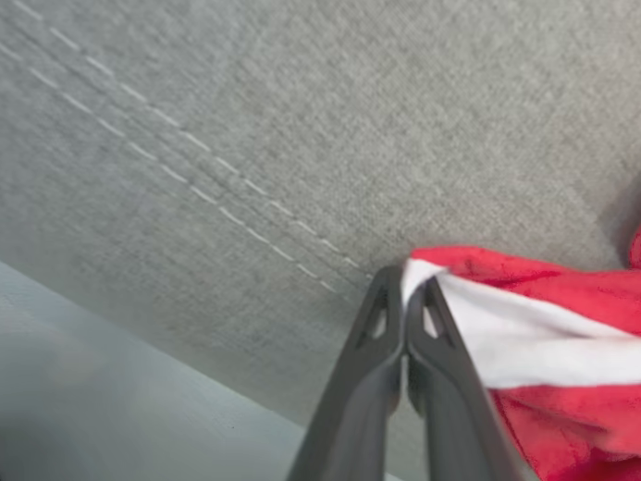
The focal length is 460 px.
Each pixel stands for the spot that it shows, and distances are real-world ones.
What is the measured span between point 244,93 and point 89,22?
1.01 inches

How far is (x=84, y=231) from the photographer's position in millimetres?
101

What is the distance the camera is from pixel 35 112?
3.40 inches

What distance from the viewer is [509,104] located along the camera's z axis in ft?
0.292

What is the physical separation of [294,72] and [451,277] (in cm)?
5.1

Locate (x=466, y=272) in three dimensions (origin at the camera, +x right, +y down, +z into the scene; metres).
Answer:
(0.032, 0.007, 0.096)

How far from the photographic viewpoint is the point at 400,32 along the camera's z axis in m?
0.082

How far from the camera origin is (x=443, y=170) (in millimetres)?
89

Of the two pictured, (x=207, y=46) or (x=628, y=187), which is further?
(x=628, y=187)

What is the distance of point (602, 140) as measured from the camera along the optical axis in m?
0.096

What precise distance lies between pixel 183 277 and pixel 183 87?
1.65 inches

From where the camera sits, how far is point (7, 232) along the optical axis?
0.342 ft

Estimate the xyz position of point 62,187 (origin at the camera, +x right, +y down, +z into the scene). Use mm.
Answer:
(-49, -10, 95)

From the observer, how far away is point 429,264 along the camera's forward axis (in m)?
0.092

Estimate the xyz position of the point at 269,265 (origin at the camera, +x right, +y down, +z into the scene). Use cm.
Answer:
(-1.0, 0.5, 9.9)

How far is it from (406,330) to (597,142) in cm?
6.3

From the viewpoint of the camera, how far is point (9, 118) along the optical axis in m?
0.088

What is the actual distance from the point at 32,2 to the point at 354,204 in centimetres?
6.1
